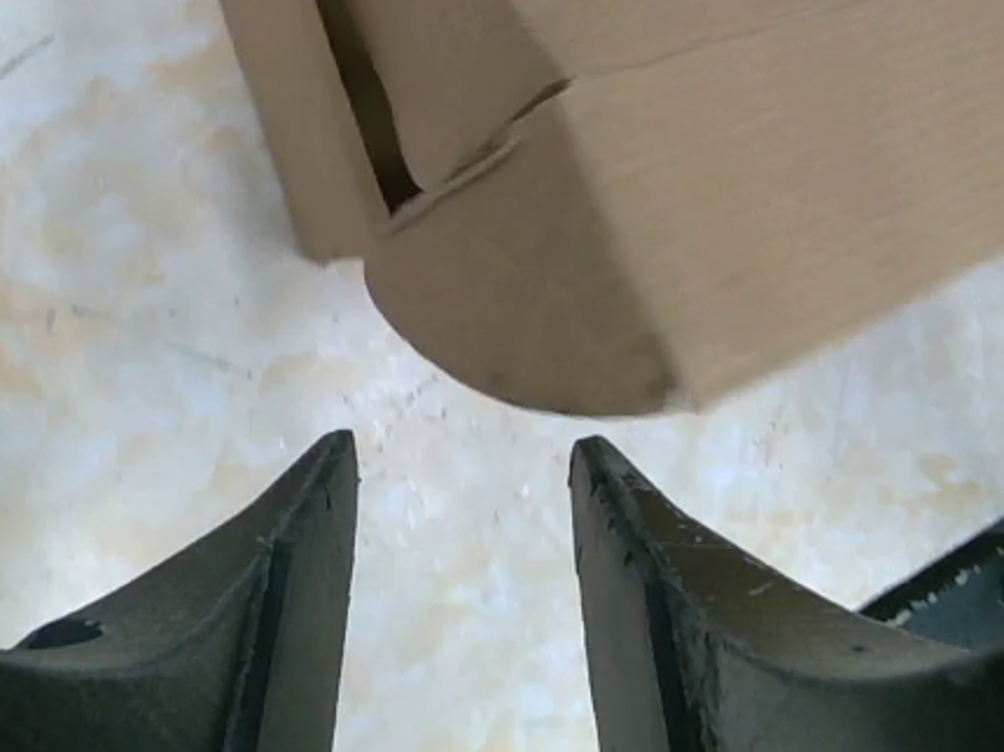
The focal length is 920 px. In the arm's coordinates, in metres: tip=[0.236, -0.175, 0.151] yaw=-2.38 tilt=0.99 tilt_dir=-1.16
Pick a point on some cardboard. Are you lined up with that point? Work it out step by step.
Cardboard: pixel (657, 78)
Going straight down, the gripper lands at: (265, 420)
Gap right in the image ≈ 0.031 m
Gap up in the image ≈ 0.064 m
Image right, in the arm's axes = (cos(yaw), sin(yaw)) = (cos(-2.38), sin(-2.38)) = (-0.724, -0.690)
Image up, in the arm's axes = (-sin(yaw), cos(yaw)) = (0.690, -0.724)
Move = gap right × image right + gap up × image up = 0.031 × (-0.724, -0.690) + 0.064 × (0.690, -0.724) = (0.022, -0.068) m
New position = tip + move = (0.236, -0.175) + (0.022, -0.068) = (0.258, -0.243) m
Distance to move = √(0.022² + (-0.068)²) = 0.071 m
Lined up (within 0.02 m)? 0.071 ≥ 0.02, so no
